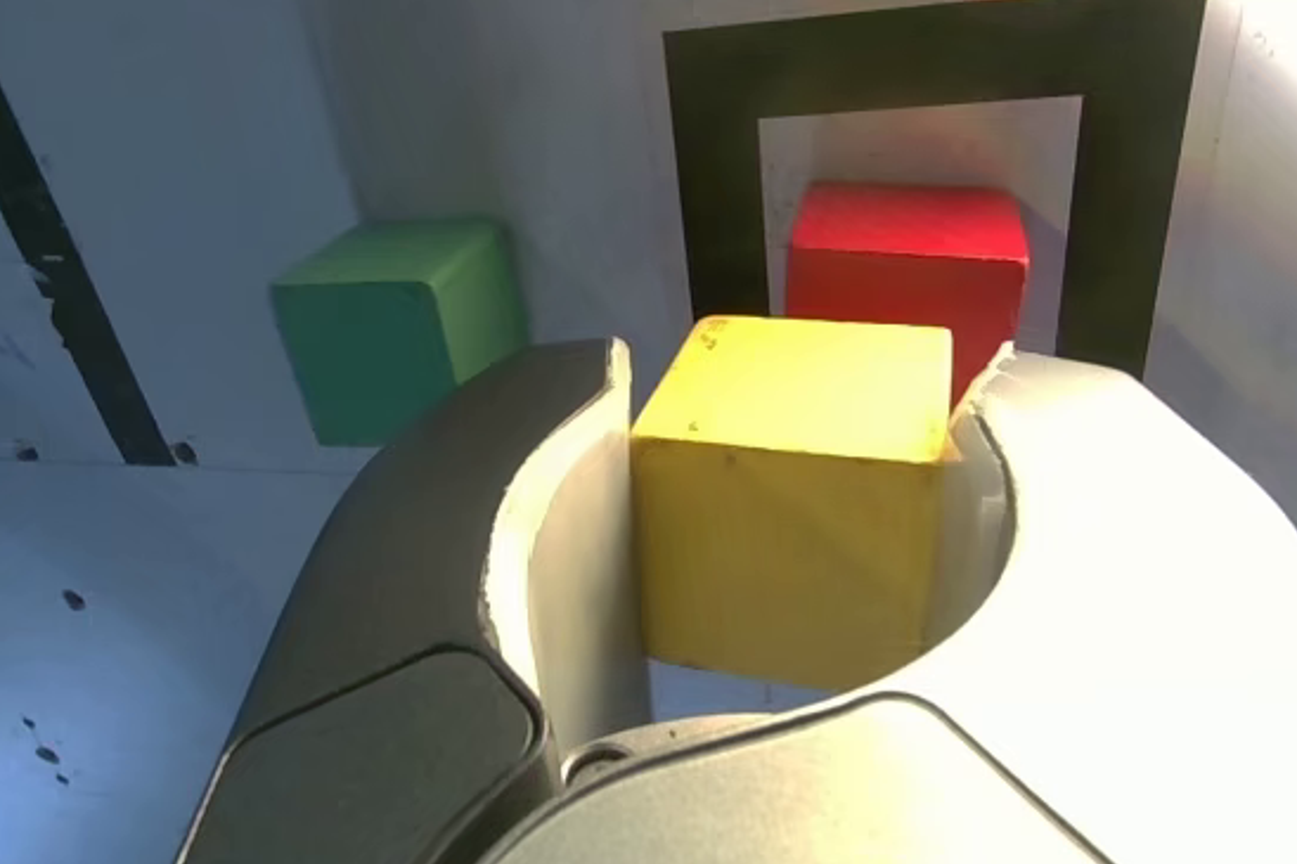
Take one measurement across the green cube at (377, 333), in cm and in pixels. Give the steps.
Actual span ≈ 5.4 cm
Edges: (292, 362), (518, 286)
Apparent span = √((518 − 292)² + (362 − 286)²) = 238 px
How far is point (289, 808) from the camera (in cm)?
6.5
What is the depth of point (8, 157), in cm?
24.0
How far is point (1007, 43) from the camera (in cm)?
17.0
